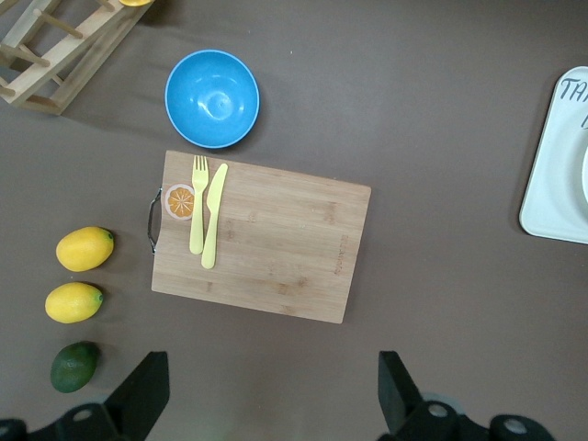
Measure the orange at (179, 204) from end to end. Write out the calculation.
True span ≈ 5.6 cm
Edges: (179, 184), (179, 219)
Span in the image = 219 − 184 = 35 px
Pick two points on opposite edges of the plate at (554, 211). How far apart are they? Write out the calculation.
True span ≈ 23.3 cm
Edges: (553, 94), (553, 238)
Span in the image = 238 − 94 = 144 px
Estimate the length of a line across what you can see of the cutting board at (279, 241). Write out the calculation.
True span ≈ 32.6 cm
Edges: (160, 220), (357, 255)
Span in the image = √((357 − 160)² + (255 − 220)²) = 200 px
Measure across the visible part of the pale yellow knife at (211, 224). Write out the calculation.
True span ≈ 16.8 cm
Edges: (206, 268), (219, 167)
Span in the image = √((219 − 206)² + (268 − 167)²) = 102 px
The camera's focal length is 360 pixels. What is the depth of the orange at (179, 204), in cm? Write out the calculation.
Depth = focal length × true span / span in the image = 360 × 5.6 / 35 = 57.6 cm
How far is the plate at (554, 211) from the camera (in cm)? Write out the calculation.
Depth = focal length × true span / span in the image = 360 × 23.3 / 144 = 58.2 cm
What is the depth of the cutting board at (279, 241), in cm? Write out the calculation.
Depth = focal length × true span / span in the image = 360 × 32.6 / 200 = 58.7 cm
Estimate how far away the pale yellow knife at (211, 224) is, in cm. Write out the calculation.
Depth = focal length × true span / span in the image = 360 × 16.8 / 102 = 59.3 cm
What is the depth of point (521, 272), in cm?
60.7
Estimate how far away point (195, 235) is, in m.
0.578
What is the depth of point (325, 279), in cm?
59.7
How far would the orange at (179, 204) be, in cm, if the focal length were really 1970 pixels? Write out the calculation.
Depth = focal length × true span / span in the image = 1970 × 5.6 / 35 = 315.2 cm
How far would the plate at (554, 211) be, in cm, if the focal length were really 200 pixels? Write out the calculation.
Depth = focal length × true span / span in the image = 200 × 23.3 / 144 = 32.4 cm
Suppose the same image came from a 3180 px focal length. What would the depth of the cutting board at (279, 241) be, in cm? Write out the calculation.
Depth = focal length × true span / span in the image = 3180 × 32.6 / 200 = 518.3 cm
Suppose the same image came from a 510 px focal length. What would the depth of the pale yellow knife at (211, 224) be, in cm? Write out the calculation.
Depth = focal length × true span / span in the image = 510 × 16.8 / 102 = 84.0 cm
